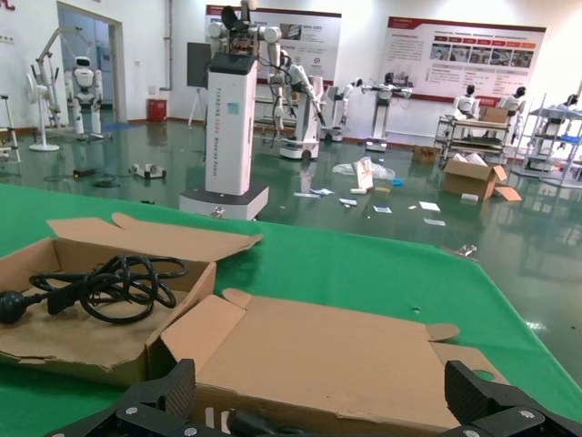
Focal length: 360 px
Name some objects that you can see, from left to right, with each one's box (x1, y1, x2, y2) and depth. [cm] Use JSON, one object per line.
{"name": "open cardboard box", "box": [0, 214, 262, 386], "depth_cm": 38.8}
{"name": "coiled black power cable", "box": [0, 256, 188, 324], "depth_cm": 38.3}
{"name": "white standing fan", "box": [25, 75, 60, 152], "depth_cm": 490.9}
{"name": "white humanoid robot", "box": [65, 56, 104, 140], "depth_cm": 520.2}
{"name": "red trash bin", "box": [147, 99, 167, 122], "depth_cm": 671.3}
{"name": "open cardboard box", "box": [161, 290, 505, 436], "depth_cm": 33.6}
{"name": "white humanoid robot", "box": [179, 0, 284, 219], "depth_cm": 265.9}
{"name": "wall poster board", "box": [205, 5, 342, 85], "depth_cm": 653.2}
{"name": "white humanoid robot", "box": [280, 50, 325, 159], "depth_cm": 557.1}
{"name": "white humanoid robot", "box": [321, 78, 364, 142], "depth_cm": 685.0}
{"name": "clear plastic bag", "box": [332, 163, 396, 180], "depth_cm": 488.2}
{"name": "white humanoid robot", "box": [362, 73, 412, 152], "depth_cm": 669.1}
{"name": "wall poster board", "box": [381, 17, 546, 106], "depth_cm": 619.9}
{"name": "metal cart", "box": [435, 116, 509, 165], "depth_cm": 599.0}
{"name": "open cardboard box", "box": [443, 158, 521, 201], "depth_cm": 454.3}
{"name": "white humanoid robot", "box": [453, 85, 479, 119], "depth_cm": 608.5}
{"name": "white humanoid robot", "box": [498, 86, 527, 144], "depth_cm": 579.1}

